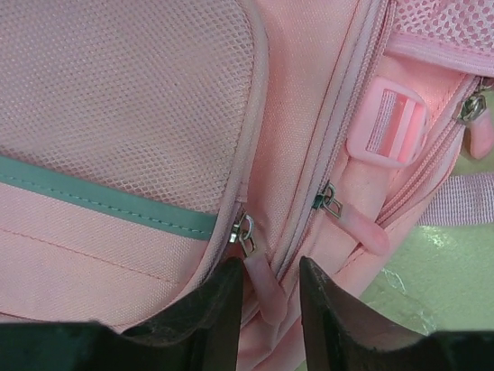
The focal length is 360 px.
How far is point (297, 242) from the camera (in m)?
0.145
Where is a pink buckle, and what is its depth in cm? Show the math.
Pixel: (388, 131)
Endpoints: (375, 164), (407, 88)
Span in the image = sqrt((407 - 375)^2 + (164 - 88)^2) = 82 px
Real span ≈ 3.4 cm
Distance = focal length * real span / span in the image = 360 * 3.4 / 82 = 14.9 cm
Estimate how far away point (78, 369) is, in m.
0.032
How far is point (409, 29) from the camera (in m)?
0.144
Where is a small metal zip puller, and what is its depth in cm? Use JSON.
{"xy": [474, 115], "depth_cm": 15.7}
